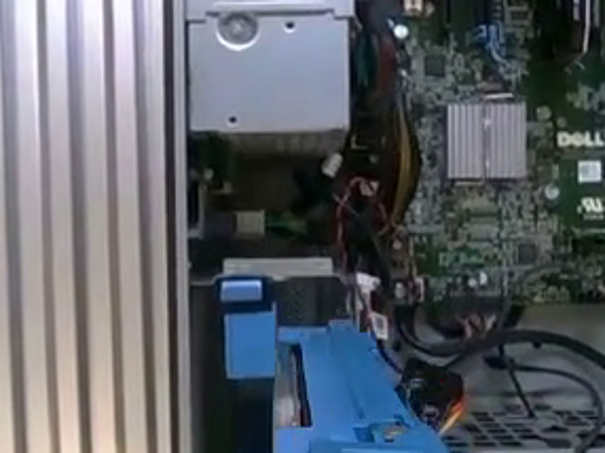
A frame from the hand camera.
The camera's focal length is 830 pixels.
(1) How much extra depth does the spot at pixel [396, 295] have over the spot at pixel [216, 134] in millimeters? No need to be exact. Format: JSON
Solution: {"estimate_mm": 136}
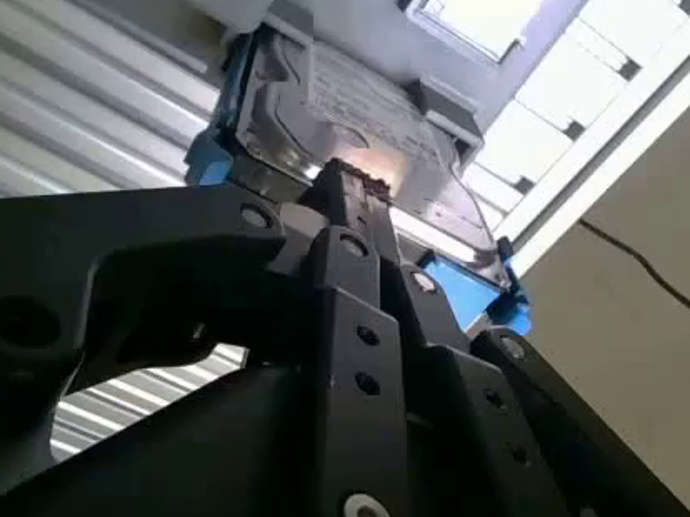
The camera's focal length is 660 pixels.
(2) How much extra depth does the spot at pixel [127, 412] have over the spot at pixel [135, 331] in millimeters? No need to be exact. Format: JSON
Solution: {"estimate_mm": 369}
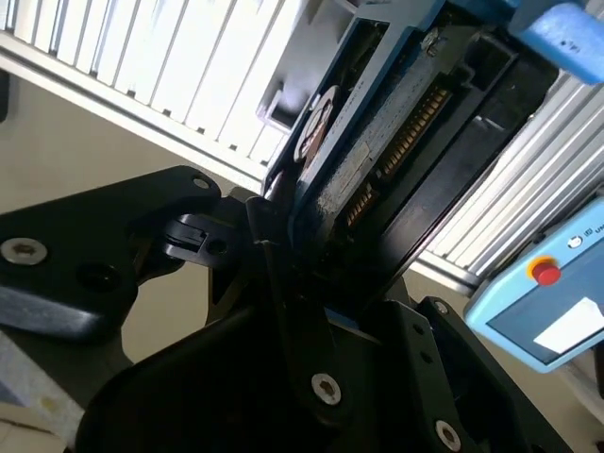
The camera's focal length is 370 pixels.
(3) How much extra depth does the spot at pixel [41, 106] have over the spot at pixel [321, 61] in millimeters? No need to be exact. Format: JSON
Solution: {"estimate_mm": 795}
